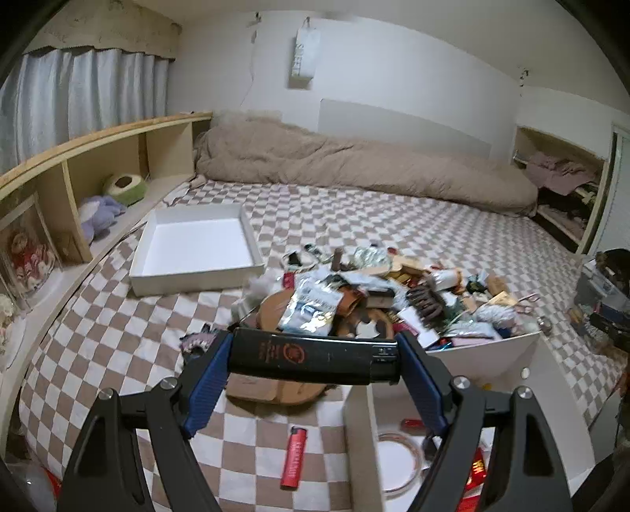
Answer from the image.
Answer this for the image: pixel 479,128 closer to the camera than pixel 203,298? Answer yes or no. No.
Along the viewing direction, how far away is pixel 477,159 (cm)? Just the number. 111.5
I'd like to know the distance between pixel 479,128 and pixel 477,159. Answer in cm. Just the number. 27.5
what is distance of pixel 325,103 to the camera
Answer in cm. Just the number. 108.0
Which one's nearer, pixel 349,114 or pixel 292,234? pixel 292,234
